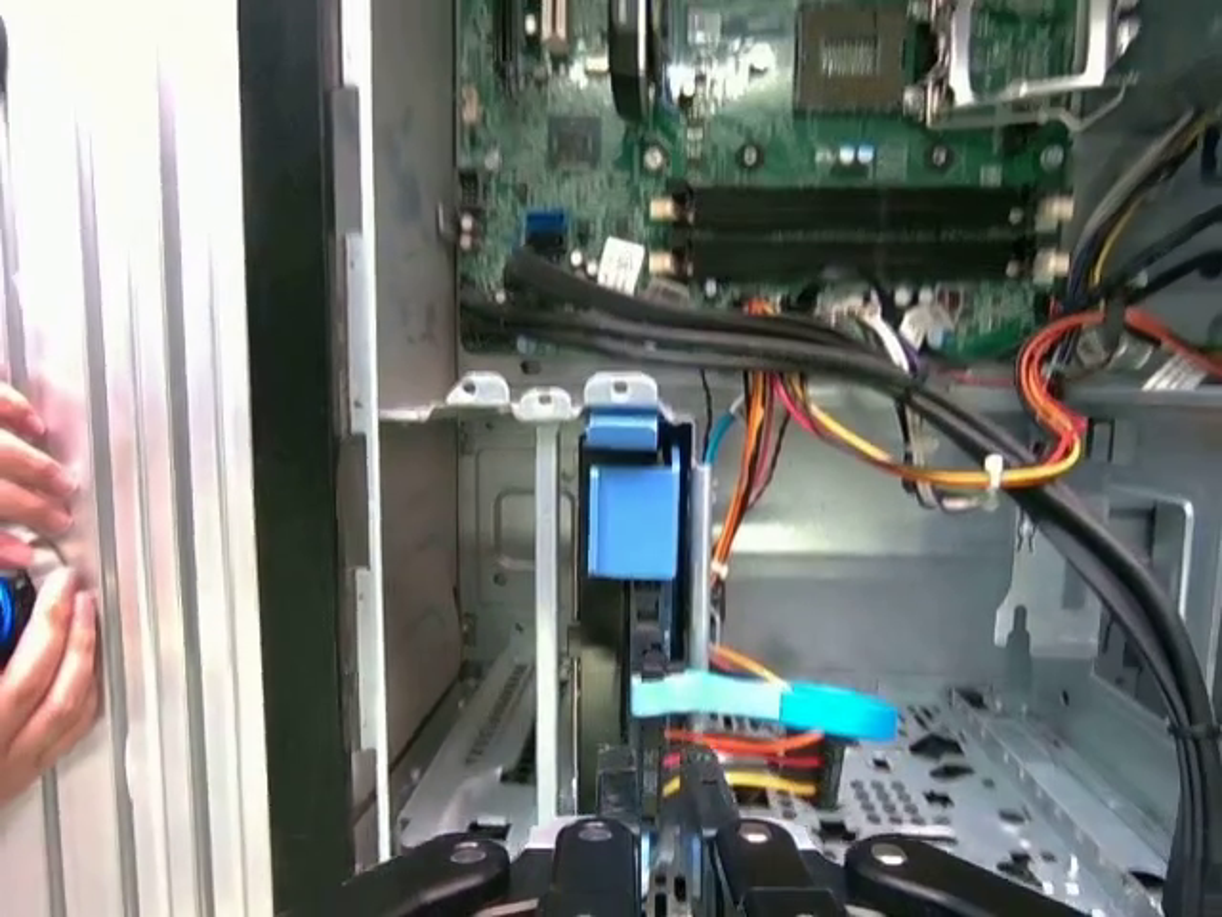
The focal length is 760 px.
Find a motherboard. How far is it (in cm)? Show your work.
Location: (722, 151)
Edge pixels: (459, 175), (1068, 180)
Size in pixels = √((1068 − 459)² + (180 − 175)²) = 609 px
Actual size ≈ 24.4 cm
Distance = focal length × actual size ÷ size in pixels = 760 × 24.4 ÷ 609 = 30.4 cm
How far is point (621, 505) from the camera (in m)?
0.182
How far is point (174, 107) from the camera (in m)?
0.337
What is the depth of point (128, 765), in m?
0.369
